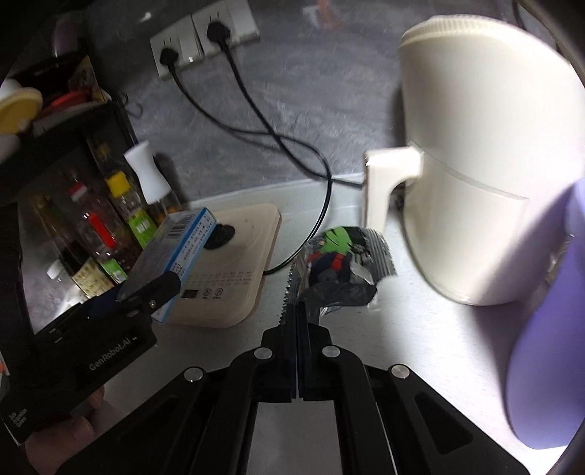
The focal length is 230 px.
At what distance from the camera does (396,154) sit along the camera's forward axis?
178 mm

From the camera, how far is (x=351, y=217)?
337 mm

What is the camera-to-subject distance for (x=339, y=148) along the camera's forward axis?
31.2 centimetres

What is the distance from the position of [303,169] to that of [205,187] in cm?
18.7

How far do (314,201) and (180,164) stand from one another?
0.839ft

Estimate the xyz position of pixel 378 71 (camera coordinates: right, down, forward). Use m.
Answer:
(0.118, -0.246, 0.219)

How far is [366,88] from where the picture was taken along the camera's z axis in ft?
0.789

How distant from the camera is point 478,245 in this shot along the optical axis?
5.26 inches

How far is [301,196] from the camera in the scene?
36.3 centimetres

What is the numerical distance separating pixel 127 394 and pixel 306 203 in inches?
15.62

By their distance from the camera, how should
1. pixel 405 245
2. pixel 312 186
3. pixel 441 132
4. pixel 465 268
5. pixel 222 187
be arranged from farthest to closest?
pixel 222 187 → pixel 312 186 → pixel 405 245 → pixel 465 268 → pixel 441 132

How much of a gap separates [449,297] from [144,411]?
0.859 feet

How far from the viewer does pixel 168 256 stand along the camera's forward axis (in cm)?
15.2

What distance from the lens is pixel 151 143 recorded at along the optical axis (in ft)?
1.074

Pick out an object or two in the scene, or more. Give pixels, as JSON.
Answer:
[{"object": "purple container", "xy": [548, 329]}]

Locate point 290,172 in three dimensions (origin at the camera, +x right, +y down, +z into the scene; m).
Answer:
(-0.003, -0.127, 0.350)

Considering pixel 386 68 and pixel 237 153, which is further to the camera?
pixel 237 153

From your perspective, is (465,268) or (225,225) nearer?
(465,268)
